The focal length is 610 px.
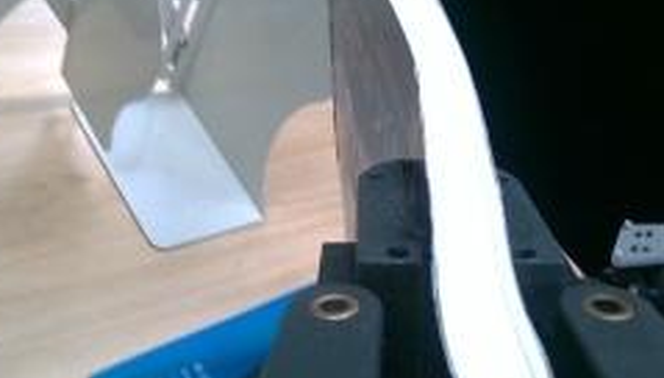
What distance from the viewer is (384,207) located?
9.4 centimetres

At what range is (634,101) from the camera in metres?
0.999

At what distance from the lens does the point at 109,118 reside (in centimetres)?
37.4

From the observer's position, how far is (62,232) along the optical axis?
1.189 feet

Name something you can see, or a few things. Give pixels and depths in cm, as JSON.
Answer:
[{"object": "pages", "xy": [448, 207], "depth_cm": 8.0}]

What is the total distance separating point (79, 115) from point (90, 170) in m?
0.049

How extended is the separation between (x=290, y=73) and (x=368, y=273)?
32.0 centimetres

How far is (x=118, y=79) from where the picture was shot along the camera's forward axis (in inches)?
13.99

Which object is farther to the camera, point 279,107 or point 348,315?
point 279,107

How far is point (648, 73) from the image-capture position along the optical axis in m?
0.978

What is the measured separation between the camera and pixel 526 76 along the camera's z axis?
1.199m

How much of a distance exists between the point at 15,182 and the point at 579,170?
0.958 metres

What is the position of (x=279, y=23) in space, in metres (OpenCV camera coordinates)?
(-0.033, -0.106, 0.387)

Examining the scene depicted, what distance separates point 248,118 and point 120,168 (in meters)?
0.091

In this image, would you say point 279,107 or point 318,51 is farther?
point 279,107

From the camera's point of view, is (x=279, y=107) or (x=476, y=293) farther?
(x=279, y=107)

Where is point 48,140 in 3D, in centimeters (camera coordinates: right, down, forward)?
(-18.2, -3.2, 40.0)

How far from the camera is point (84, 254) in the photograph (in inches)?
14.15
